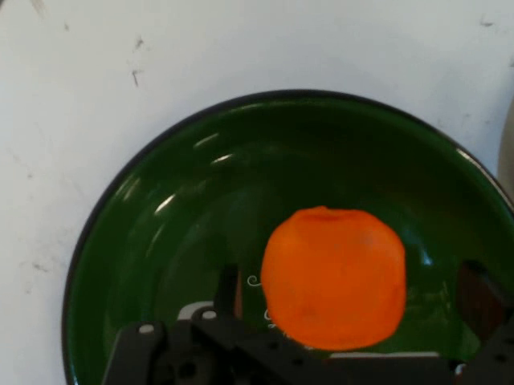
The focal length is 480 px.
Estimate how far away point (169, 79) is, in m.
0.27
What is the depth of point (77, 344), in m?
0.24
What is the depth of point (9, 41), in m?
0.29
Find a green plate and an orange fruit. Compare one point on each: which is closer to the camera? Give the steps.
Green plate: pixel (193, 200), depth ~ 25.4 cm
Orange fruit: pixel (334, 277), depth ~ 20.1 cm
Compare the depths: 20.1 < 25.4
Closer: orange fruit
